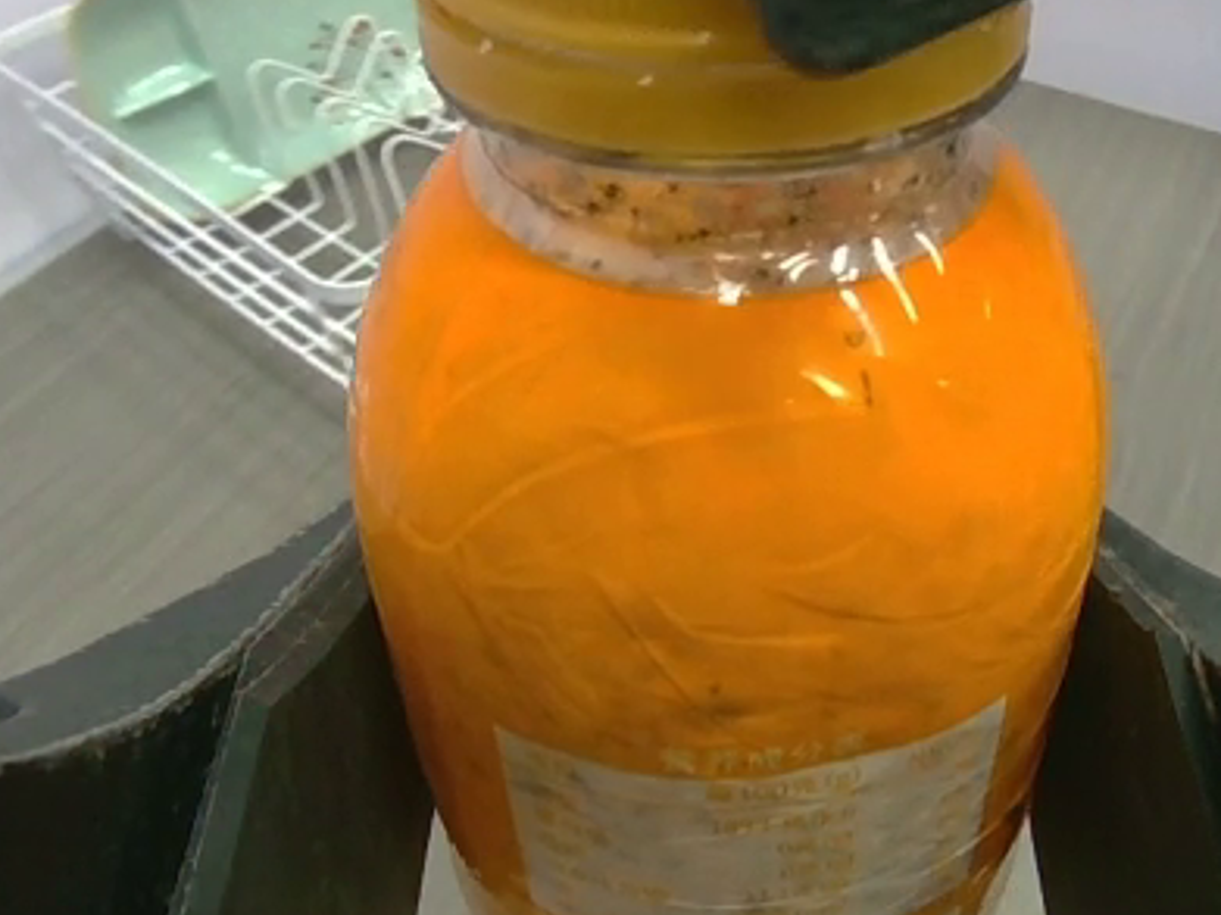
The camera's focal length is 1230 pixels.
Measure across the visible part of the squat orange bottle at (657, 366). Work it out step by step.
Real span ≈ 5.8 cm
Endpoints: (357, 366), (1103, 366)
Apparent span = 1103 − 357 = 746 px
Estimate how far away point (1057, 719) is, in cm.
11.2
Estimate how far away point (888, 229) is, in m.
0.082
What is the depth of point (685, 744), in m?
0.088
